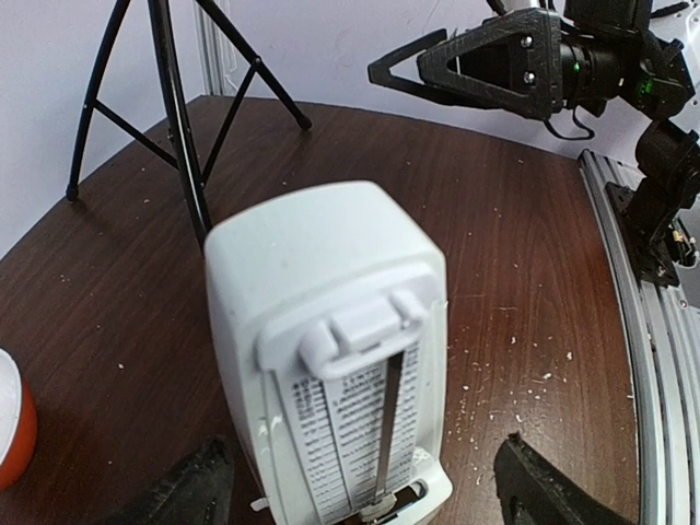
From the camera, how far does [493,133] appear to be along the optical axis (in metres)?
0.547

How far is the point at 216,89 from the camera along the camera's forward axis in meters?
0.653

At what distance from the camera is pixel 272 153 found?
459 mm

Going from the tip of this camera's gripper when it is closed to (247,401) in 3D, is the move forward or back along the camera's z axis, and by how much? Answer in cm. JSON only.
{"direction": "back", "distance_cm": 3.4}

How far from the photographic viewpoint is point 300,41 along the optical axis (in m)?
0.562

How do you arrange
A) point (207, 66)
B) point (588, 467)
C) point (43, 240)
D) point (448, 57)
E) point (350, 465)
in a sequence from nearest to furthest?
point (350, 465)
point (448, 57)
point (588, 467)
point (43, 240)
point (207, 66)

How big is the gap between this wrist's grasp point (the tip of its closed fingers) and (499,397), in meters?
0.186

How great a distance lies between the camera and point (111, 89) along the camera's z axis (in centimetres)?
42.6

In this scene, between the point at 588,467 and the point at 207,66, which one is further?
the point at 207,66

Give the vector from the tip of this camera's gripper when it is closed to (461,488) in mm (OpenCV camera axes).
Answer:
(63, 85, 108)

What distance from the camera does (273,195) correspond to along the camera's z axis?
0.396 meters

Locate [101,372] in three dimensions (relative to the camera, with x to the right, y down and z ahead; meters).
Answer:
(-0.208, 0.080, 0.238)

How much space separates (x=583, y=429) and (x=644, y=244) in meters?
0.267

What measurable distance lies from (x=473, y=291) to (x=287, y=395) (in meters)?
0.277

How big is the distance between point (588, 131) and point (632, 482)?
0.538 metres

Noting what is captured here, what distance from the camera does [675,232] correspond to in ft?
1.265

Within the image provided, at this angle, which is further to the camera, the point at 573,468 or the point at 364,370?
the point at 573,468

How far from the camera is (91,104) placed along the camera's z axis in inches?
11.44

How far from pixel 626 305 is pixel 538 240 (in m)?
0.119

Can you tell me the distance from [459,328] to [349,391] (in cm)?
23.5

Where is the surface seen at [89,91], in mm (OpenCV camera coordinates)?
(-281, -189, 277)

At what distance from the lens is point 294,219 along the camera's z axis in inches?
2.49

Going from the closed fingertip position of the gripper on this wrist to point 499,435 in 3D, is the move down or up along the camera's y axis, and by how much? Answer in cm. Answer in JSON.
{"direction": "down", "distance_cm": 6.0}

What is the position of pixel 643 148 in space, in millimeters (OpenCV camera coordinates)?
(328, -145, 322)

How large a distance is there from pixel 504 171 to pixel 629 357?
29.1 centimetres

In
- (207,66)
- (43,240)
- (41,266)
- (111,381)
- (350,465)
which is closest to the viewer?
(350,465)

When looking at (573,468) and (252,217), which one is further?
(573,468)
